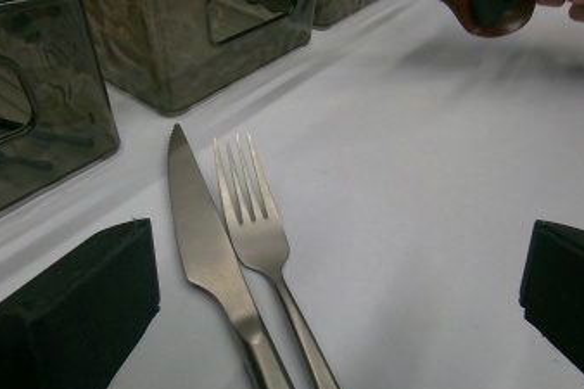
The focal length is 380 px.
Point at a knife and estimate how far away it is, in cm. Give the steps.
Position in the image: (209, 263)
Edge pixels: (198, 286), (239, 268)
Apparent size = sqrt((239 - 198)**2 + (286 - 268)**2) = 45 px
Physical size ~ 1.7 cm
Depth = focal length * physical size / apparent size = 380 * 1.7 / 45 = 14.4 cm
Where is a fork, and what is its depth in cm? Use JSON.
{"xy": [251, 218], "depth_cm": 17.8}
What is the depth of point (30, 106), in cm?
14.9
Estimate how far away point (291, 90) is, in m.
0.25
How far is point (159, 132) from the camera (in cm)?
21.0
